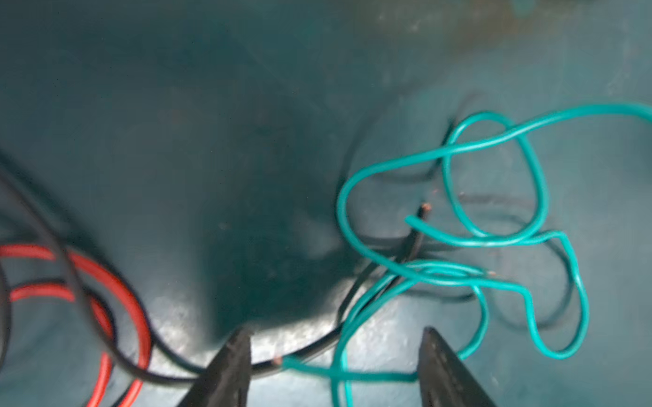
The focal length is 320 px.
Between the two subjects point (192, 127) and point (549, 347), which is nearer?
point (192, 127)

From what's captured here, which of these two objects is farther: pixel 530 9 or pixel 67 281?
pixel 530 9

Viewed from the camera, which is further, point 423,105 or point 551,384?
point 551,384

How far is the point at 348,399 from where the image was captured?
0.133m

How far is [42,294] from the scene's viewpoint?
4.02 inches

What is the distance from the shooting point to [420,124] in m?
0.120

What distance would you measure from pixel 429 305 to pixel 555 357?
0.060 m

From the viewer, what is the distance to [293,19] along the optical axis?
0.342 feet

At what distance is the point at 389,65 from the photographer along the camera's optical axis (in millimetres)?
114

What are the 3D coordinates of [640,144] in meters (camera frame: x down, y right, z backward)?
(-0.027, 0.149, -0.145)

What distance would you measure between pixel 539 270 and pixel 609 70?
0.090m

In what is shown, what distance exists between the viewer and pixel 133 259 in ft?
0.354

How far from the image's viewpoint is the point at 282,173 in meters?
0.113

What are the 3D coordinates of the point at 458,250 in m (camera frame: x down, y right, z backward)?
(0.018, 0.056, -0.133)

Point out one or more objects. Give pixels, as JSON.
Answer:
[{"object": "black cable", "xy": [4, 313]}, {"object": "red cable", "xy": [141, 323]}]

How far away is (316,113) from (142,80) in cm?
5.7

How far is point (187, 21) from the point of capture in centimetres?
9.8

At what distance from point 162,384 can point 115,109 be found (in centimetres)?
8.6
